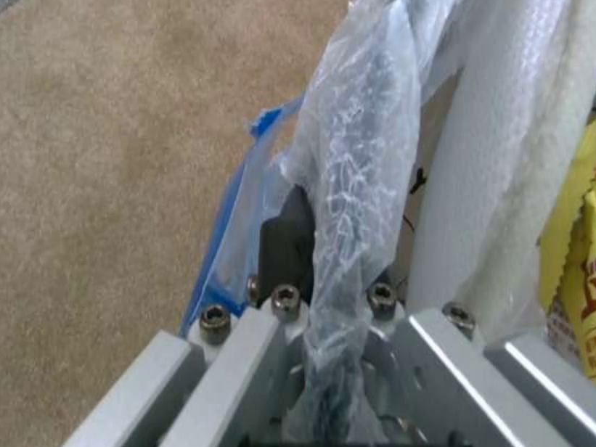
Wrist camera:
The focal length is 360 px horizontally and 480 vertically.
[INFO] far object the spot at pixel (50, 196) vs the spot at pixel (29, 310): the spot at pixel (50, 196)
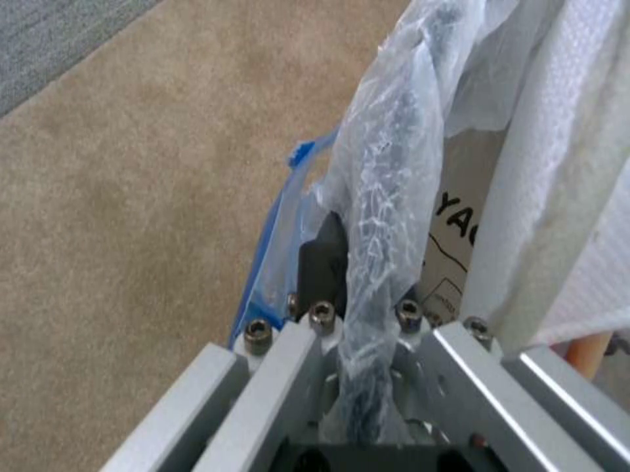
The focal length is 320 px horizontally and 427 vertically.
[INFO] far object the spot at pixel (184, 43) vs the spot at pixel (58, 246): the spot at pixel (184, 43)
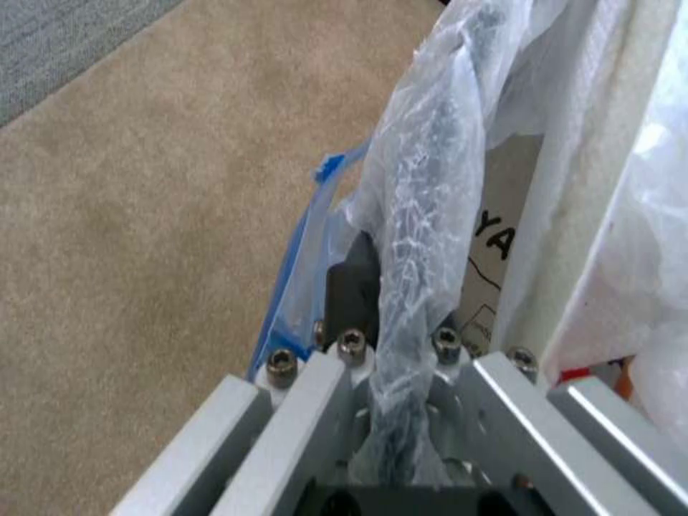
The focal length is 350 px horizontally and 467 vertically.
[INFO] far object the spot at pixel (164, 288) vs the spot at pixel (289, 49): the spot at pixel (289, 49)
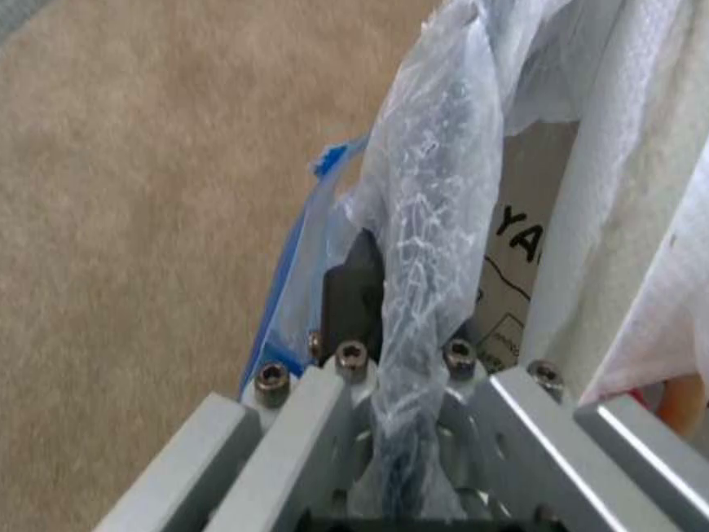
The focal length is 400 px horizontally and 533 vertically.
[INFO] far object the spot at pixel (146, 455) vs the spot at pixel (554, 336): the spot at pixel (146, 455)
